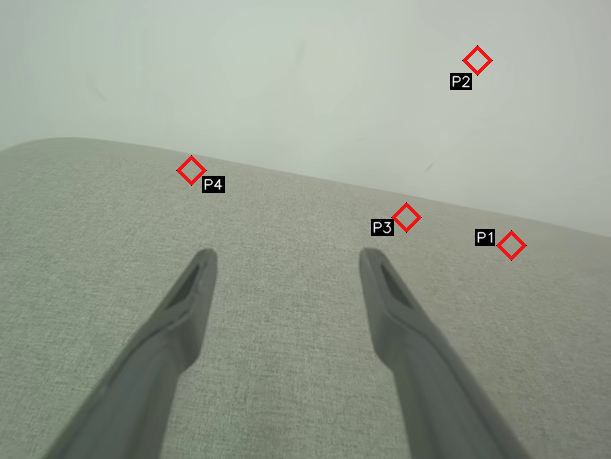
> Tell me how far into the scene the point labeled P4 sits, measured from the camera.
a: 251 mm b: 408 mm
b
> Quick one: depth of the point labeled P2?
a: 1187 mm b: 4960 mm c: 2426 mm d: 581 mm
d
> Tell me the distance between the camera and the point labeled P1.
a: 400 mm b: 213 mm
a
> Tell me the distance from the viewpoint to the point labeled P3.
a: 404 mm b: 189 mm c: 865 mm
a
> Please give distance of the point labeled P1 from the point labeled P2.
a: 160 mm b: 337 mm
b
